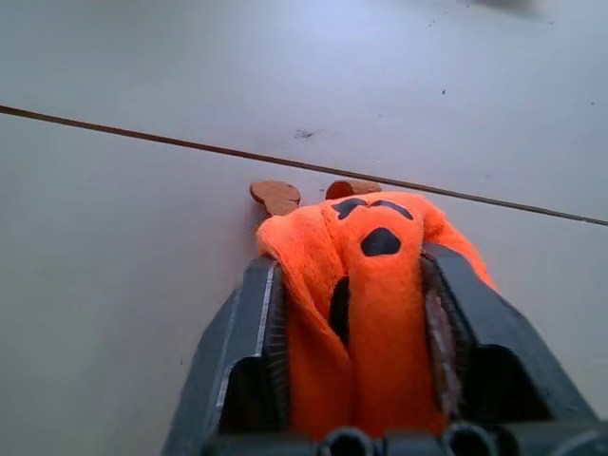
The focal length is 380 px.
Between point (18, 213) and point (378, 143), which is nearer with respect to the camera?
point (18, 213)

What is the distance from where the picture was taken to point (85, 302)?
0.103 metres

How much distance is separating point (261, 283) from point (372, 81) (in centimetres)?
13.0

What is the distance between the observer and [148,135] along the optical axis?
0.137 m

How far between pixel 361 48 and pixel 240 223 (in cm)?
11.6

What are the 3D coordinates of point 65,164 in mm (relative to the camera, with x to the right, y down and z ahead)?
(-78, -21, 124)

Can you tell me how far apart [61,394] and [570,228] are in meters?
0.183

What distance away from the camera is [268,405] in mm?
67

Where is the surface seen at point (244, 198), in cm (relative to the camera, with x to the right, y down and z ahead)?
(-1.9, -1.1, 13.1)

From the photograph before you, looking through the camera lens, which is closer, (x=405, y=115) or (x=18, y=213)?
(x=18, y=213)

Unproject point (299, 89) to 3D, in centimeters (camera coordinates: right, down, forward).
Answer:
(0.0, -6.0, 16.3)

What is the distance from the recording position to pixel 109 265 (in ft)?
0.360

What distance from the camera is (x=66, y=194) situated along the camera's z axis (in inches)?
4.68

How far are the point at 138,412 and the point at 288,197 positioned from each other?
0.077 meters

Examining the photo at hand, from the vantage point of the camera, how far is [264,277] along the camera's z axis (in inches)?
3.24

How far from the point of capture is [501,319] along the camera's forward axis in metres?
0.065

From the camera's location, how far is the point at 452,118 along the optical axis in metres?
0.171

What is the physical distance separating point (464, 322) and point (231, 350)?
0.041 meters

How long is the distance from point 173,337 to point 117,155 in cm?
6.8

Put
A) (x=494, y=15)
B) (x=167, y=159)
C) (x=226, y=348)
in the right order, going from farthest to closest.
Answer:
(x=494, y=15)
(x=167, y=159)
(x=226, y=348)

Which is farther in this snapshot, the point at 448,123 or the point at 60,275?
the point at 448,123

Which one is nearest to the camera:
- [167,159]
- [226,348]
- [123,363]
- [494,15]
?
[226,348]

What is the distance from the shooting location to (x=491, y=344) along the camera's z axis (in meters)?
0.062
